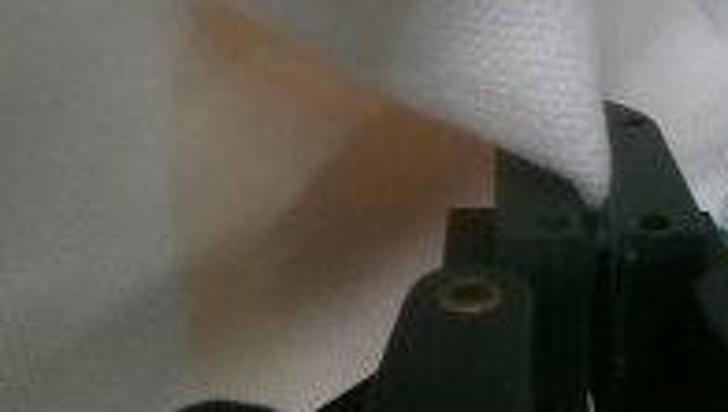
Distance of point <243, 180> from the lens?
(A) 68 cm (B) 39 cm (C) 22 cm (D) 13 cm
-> (D)
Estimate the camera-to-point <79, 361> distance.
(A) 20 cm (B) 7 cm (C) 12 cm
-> (C)
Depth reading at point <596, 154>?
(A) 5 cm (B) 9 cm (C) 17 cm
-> (B)
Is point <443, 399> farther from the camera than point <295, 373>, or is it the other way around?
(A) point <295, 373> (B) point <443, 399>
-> (A)
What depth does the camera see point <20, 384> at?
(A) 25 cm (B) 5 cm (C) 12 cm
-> (C)
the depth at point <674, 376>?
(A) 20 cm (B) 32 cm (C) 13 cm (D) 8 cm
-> (D)
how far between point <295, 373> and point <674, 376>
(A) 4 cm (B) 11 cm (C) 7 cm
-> (C)
